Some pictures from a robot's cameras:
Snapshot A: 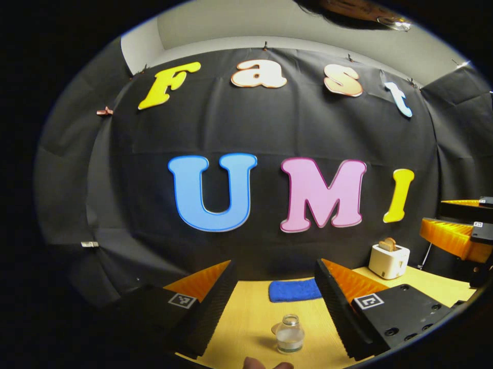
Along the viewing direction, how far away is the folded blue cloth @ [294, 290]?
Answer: The folded blue cloth @ [294, 290] sits about 52.5 centimeters away.
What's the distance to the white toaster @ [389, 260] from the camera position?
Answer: I'd estimate 42.3 centimeters.
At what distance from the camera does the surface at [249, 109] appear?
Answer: About 57.6 centimeters.
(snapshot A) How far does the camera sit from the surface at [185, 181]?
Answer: Looks like 57.1 centimeters.
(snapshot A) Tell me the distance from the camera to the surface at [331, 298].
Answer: Roughly 7.6 centimeters.
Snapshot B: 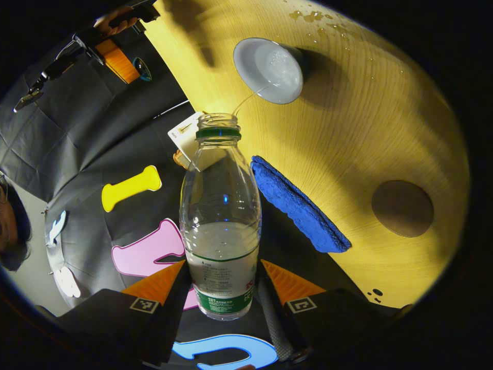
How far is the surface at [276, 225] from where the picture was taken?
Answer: Roughly 47.2 centimeters.
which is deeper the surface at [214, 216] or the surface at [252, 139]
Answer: The surface at [252, 139] is further.
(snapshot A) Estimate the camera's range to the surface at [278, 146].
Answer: Close to 56.2 centimeters.
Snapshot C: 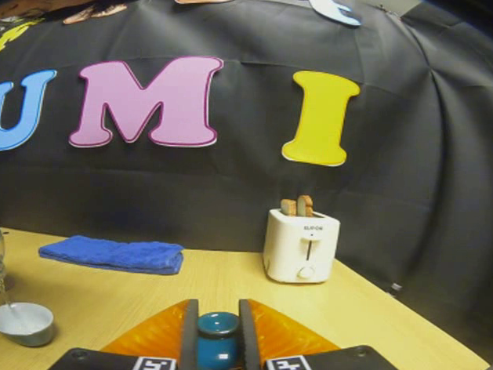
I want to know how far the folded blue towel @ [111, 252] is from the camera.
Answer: That's 51.8 centimeters.
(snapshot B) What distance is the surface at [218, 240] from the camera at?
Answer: Its depth is about 9.3 centimeters.
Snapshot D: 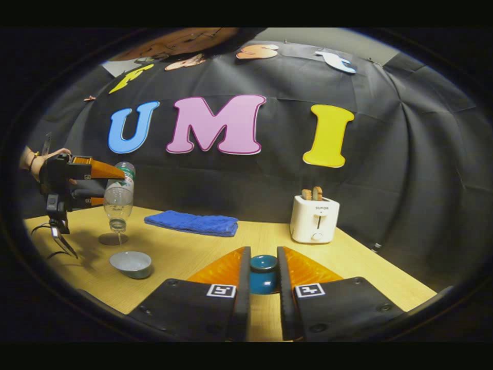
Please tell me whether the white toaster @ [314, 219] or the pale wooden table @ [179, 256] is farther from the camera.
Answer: Looks like the white toaster.
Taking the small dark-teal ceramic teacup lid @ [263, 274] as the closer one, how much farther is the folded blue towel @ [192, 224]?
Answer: The folded blue towel @ [192, 224] sits 44.8 centimeters further back.
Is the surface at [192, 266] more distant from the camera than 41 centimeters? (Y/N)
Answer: N
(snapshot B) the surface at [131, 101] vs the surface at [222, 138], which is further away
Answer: The surface at [131, 101], by depth.
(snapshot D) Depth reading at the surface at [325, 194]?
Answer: Roughly 61.4 centimeters.
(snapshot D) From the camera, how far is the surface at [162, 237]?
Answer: Depth: 45.0 centimeters.
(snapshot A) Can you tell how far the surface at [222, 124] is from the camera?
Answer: Approximately 58.0 centimeters.
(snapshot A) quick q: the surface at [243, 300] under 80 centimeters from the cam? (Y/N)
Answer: Y
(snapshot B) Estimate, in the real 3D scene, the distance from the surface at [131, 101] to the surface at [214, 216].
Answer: I'd say 79.7 centimeters.
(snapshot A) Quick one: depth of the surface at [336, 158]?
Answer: Close to 54.2 centimeters.
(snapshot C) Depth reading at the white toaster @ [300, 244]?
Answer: About 45.2 centimeters.
